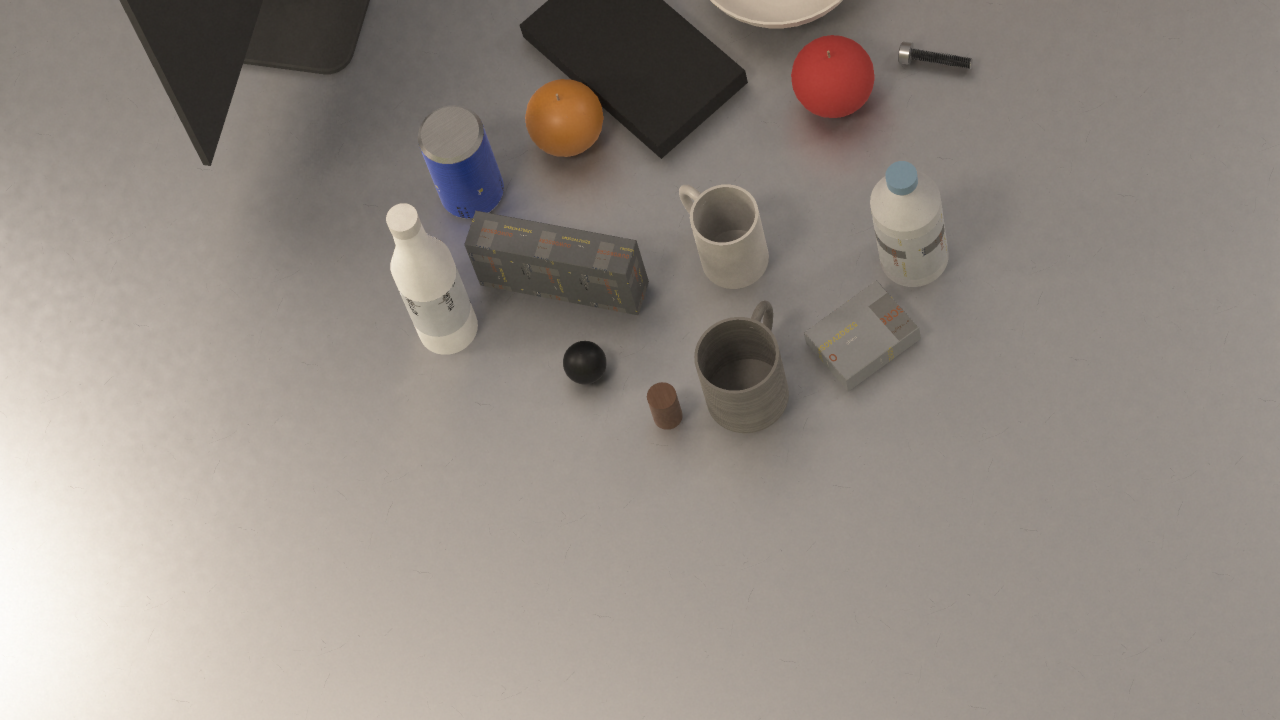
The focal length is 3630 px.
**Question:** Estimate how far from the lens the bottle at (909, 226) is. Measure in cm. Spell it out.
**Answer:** Three hundred forty-five centimetres

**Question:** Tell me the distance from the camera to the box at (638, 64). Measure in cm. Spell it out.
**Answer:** Three hundred sixty-eight centimetres

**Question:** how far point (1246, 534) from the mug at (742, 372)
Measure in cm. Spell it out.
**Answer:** Fifty-one centimetres

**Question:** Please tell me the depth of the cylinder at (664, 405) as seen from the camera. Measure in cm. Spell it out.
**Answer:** Three hundred forty-eight centimetres

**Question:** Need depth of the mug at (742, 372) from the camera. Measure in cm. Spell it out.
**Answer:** Three hundred fifty-three centimetres

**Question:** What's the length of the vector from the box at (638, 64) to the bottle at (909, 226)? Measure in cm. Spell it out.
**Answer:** Thirty-nine centimetres

